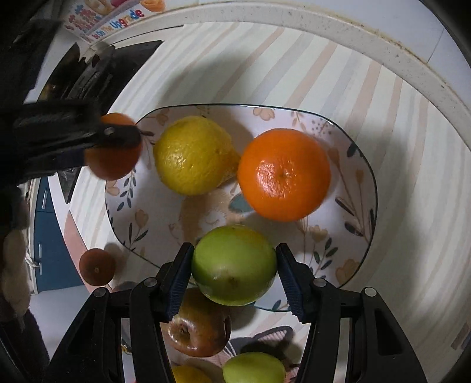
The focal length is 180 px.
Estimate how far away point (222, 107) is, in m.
0.15
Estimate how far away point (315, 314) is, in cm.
5.7
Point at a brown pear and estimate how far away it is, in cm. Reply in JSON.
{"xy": [200, 327], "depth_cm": 10.7}
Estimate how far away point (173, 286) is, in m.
0.07
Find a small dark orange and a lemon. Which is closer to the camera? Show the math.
Small dark orange: pixel (96, 266), depth ≈ 16.9 cm
Lemon: pixel (192, 154), depth ≈ 11.3 cm
Depths: 11.3 < 16.9
Closer to the camera: lemon
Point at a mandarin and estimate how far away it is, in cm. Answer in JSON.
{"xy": [284, 173], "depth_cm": 9.9}
